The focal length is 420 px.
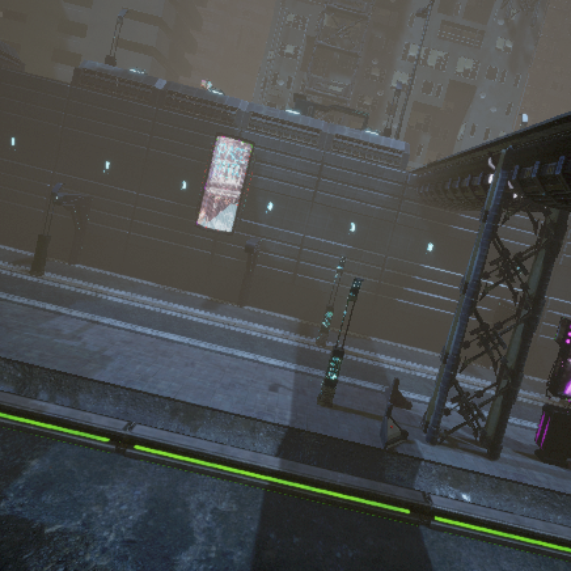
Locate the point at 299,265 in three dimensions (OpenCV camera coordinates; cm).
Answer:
(106, -159, 2966)

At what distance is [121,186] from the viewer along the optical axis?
29820mm

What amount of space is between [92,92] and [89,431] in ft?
77.3

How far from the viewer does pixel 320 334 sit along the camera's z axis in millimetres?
25527

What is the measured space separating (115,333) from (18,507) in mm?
9591

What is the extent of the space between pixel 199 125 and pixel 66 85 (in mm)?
9440

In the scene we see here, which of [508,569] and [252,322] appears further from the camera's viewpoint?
[252,322]

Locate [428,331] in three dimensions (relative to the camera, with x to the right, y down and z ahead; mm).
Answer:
(10429, 3203, 30194)

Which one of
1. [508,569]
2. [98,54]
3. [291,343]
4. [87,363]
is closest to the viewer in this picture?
[508,569]

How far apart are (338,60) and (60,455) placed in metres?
38.6

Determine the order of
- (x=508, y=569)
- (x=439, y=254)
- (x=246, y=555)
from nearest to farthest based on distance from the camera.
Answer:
(x=246, y=555) < (x=508, y=569) < (x=439, y=254)

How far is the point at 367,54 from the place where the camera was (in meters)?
39.4

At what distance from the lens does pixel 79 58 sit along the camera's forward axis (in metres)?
41.5

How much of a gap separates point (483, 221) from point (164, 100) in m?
22.9

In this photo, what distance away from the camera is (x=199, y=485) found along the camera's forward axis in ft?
45.5

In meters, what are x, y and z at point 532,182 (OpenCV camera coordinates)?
(8.38, -3.51, 13.33)

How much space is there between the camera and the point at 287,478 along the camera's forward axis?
1451 cm

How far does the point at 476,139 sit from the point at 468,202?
2430 centimetres

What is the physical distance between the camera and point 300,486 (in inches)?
569

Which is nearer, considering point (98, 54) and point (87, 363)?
point (87, 363)

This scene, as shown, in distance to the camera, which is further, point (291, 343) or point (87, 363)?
point (291, 343)

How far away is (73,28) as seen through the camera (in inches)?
1614

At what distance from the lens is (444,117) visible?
1743 inches
